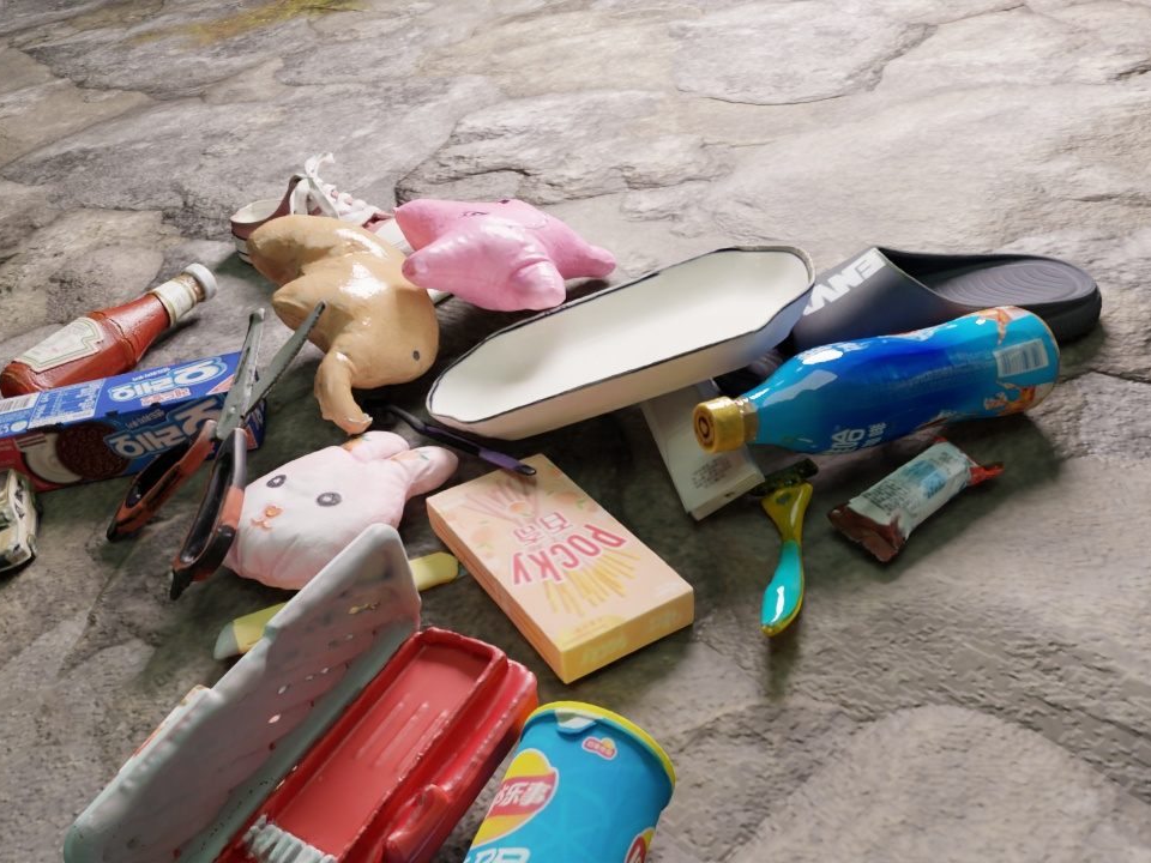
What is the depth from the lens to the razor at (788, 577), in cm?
60.0
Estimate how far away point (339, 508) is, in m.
0.669
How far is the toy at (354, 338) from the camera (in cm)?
81.1
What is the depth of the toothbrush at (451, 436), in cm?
73.4
